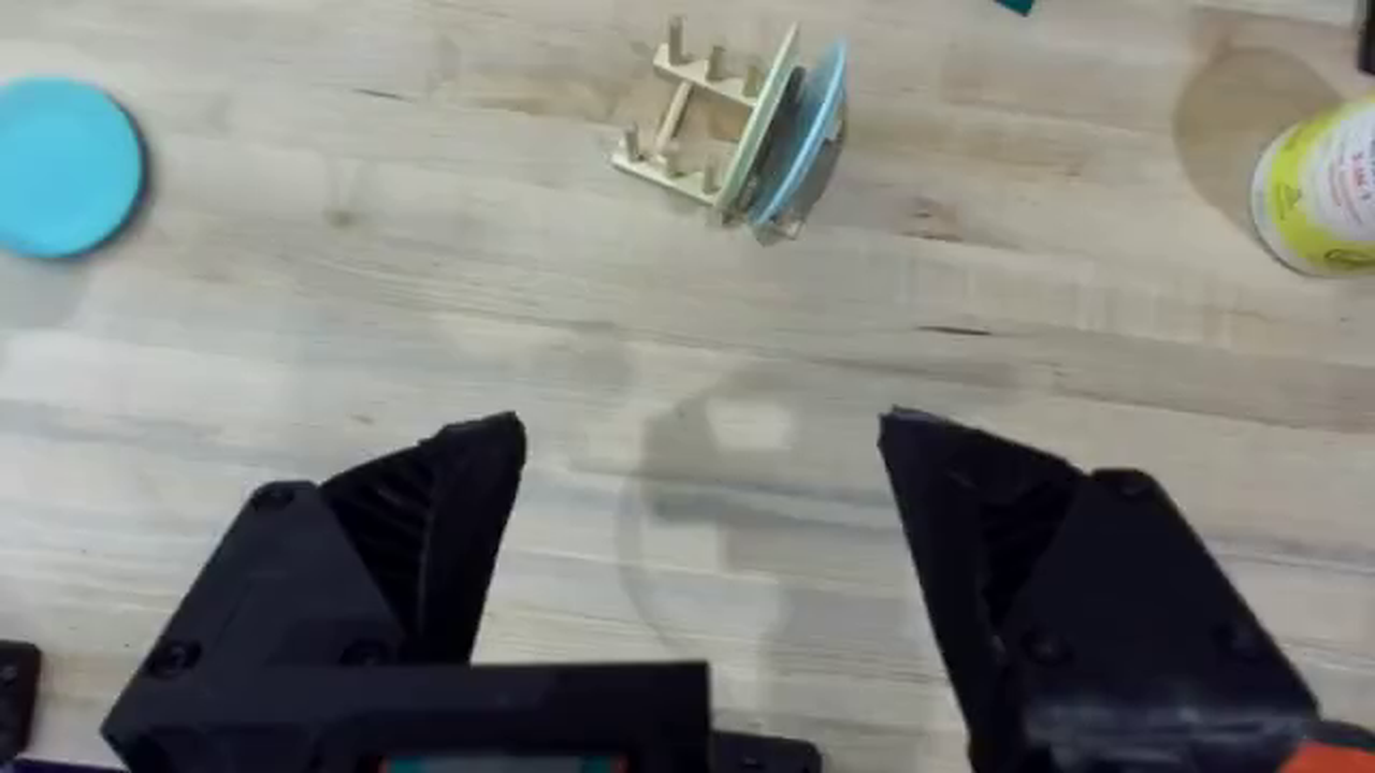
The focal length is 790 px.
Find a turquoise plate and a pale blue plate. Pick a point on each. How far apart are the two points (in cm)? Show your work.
Turquoise plate: pixel (65, 166), depth ≈ 50.1 cm
Pale blue plate: pixel (815, 136), depth ≈ 39.7 cm
Gap across the image ≈ 46.3 cm
Depth gap = 50.1 − 39.7 = 10.4 cm
Straight-line distance = √(gap across the image² + depth gap²) = √(46.3² + 10.4²) = 47.5 cm
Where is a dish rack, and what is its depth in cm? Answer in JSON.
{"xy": [701, 136], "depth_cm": 51.4}
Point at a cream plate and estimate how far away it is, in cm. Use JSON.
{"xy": [763, 125], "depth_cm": 40.4}
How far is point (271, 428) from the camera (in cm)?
50.4
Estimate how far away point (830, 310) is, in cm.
51.5
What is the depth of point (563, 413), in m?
0.509
